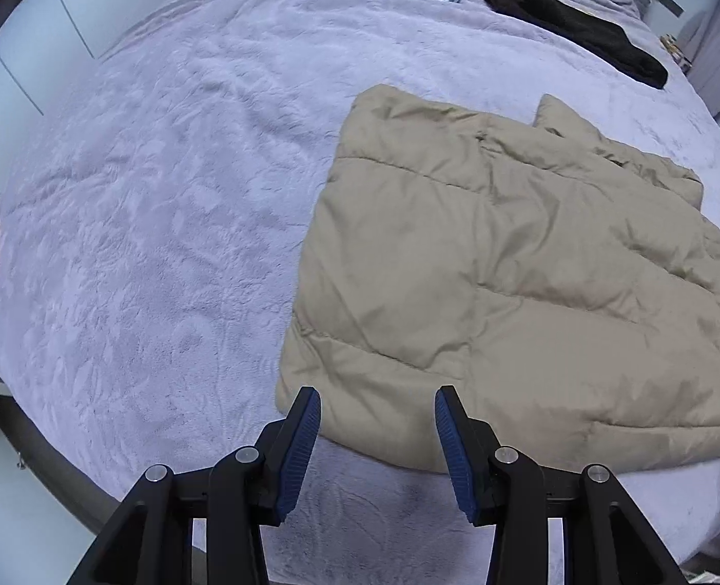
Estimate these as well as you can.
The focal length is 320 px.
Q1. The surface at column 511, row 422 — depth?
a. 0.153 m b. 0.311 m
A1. a

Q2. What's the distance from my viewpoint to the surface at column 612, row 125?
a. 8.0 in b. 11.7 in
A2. b

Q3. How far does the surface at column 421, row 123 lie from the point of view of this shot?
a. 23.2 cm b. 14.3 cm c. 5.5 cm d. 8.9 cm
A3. a

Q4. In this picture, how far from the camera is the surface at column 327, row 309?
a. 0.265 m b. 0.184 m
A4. b

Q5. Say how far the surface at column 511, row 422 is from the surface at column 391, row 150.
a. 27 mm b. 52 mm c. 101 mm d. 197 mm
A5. d

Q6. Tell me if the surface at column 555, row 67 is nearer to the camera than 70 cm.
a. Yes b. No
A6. a

